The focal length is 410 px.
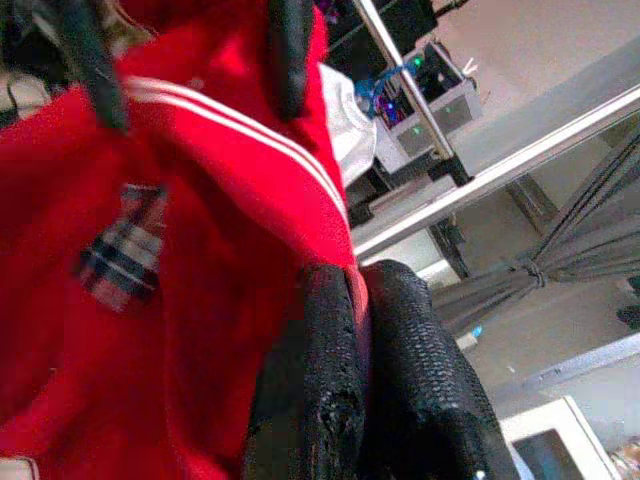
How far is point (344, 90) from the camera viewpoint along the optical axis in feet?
2.139

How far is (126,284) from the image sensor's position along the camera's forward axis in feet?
0.778

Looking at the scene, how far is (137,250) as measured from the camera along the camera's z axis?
0.768 ft

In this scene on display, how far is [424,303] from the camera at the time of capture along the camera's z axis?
7.1 cm

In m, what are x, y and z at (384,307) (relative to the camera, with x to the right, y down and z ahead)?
(0.012, 0.013, 0.072)

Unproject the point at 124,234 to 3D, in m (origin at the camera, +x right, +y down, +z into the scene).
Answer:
(-0.115, -0.001, 0.238)

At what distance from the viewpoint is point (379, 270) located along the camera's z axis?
84 millimetres

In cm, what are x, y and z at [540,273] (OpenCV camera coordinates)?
(79.6, 13.4, 143.8)

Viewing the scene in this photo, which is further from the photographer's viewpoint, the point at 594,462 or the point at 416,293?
the point at 594,462

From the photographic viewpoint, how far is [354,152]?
30.24 inches

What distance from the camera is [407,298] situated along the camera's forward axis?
0.072m

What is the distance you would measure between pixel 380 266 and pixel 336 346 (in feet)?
0.098

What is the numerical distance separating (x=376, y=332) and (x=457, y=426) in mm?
21

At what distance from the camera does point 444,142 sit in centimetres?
70.6

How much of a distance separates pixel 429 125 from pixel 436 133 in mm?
19

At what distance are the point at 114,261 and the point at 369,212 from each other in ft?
1.836

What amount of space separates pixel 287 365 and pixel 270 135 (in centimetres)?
10.2

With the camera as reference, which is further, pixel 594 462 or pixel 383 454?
pixel 594 462

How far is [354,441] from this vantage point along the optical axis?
5.6 centimetres
